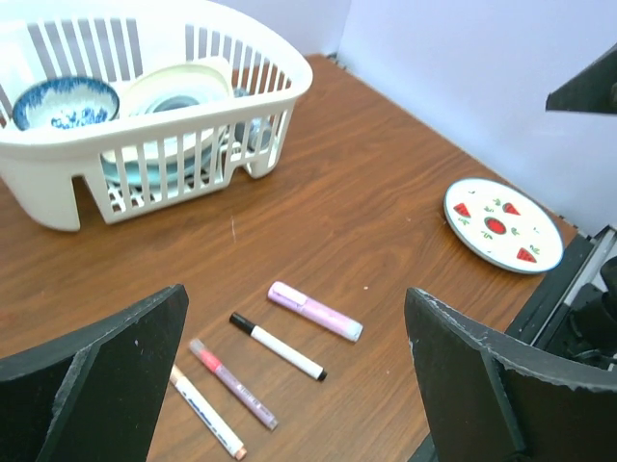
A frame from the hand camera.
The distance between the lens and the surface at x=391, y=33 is 86 centimetres.
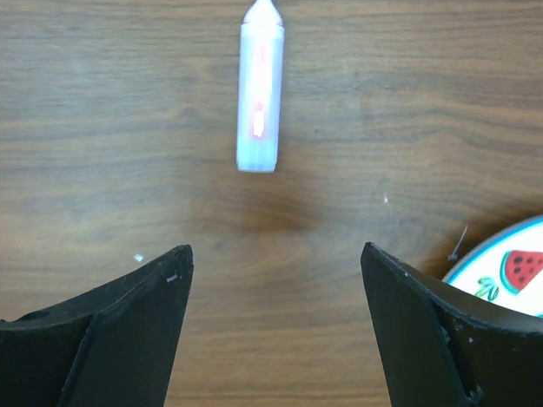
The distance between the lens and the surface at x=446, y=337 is 7 centimetres.
